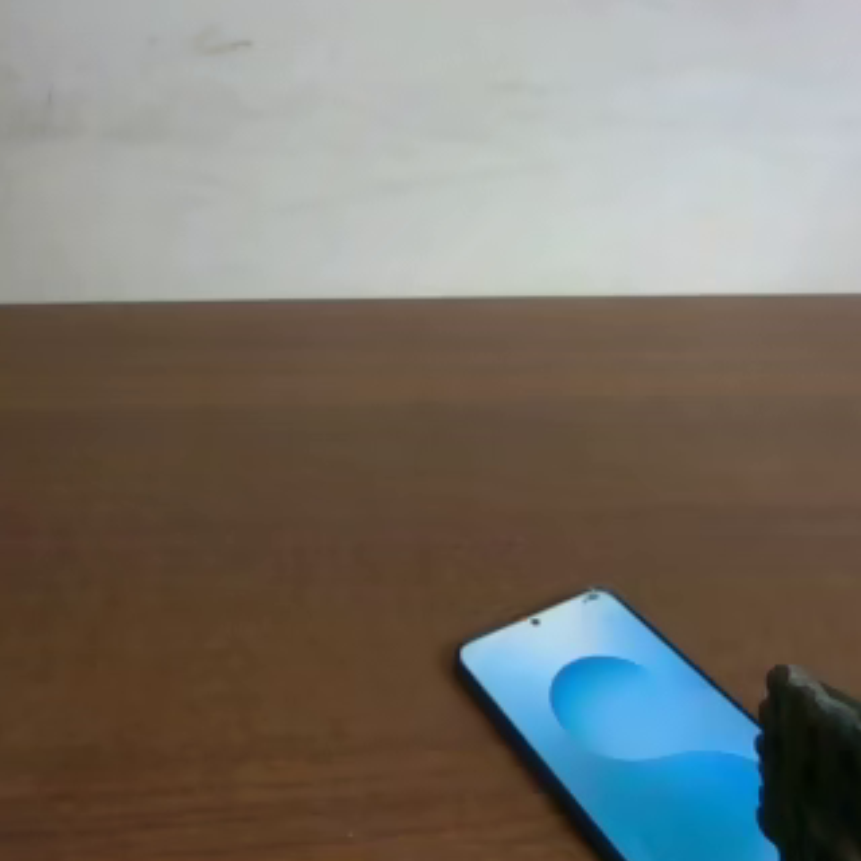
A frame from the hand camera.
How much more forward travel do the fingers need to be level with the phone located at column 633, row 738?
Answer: 145mm
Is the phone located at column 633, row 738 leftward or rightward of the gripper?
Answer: Right
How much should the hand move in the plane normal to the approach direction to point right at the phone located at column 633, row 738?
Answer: Right 93mm; down 153mm
